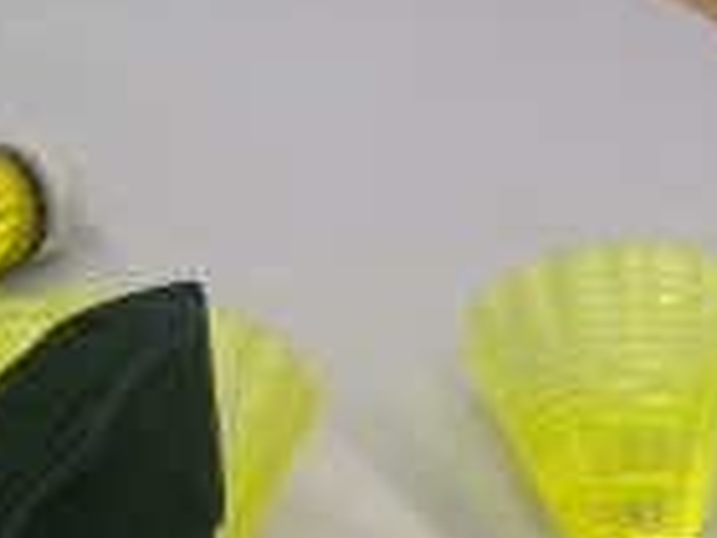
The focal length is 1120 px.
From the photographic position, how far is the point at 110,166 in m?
0.300

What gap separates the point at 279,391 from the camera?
0.188m

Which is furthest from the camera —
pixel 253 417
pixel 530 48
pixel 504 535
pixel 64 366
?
pixel 530 48

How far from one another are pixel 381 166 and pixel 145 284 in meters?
0.086

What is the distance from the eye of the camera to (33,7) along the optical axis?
352 mm

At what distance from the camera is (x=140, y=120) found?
12.54 inches

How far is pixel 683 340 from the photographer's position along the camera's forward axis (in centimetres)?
21.3

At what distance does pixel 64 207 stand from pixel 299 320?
0.057 m

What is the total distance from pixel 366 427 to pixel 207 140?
109 mm

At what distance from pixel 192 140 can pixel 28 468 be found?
0.824 feet

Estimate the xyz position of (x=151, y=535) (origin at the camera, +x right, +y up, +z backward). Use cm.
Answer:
(-1.4, -1.9, -8.4)

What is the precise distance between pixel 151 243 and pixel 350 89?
0.102 meters

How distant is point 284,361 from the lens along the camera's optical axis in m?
0.188

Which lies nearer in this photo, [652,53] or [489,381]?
[489,381]

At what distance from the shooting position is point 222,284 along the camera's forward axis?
0.274 m

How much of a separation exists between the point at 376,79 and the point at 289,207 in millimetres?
79

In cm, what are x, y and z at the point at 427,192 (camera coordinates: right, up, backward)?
(2.1, 2.2, -32.0)

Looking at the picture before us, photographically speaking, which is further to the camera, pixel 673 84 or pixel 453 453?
pixel 673 84

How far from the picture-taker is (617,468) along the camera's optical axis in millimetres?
208

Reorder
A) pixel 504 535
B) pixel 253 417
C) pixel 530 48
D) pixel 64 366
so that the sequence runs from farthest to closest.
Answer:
pixel 530 48, pixel 504 535, pixel 253 417, pixel 64 366

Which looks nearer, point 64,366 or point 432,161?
point 64,366

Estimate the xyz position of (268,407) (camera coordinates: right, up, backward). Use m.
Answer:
(-0.014, -0.022, -0.186)

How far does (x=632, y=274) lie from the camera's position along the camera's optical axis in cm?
21.5
